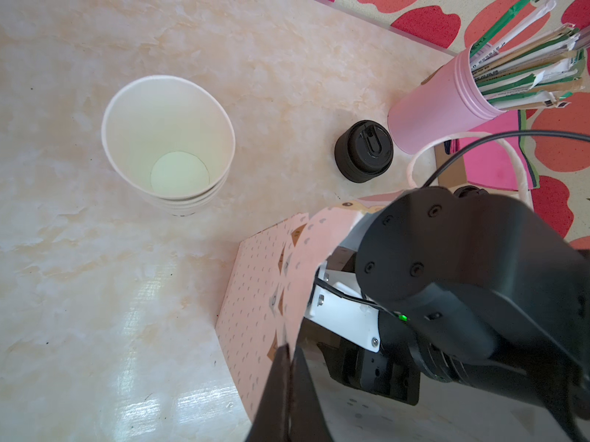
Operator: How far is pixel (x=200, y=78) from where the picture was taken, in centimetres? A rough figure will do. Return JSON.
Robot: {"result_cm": 35}
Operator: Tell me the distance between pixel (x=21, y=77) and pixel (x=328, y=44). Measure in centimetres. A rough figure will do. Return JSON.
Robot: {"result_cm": 44}
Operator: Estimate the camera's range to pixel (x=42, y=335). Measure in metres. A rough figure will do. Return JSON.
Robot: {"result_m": 0.25}
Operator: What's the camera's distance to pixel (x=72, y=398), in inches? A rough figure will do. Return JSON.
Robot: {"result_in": 10}
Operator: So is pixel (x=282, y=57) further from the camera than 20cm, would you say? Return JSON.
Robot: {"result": true}
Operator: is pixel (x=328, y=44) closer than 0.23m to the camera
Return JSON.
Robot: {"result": false}
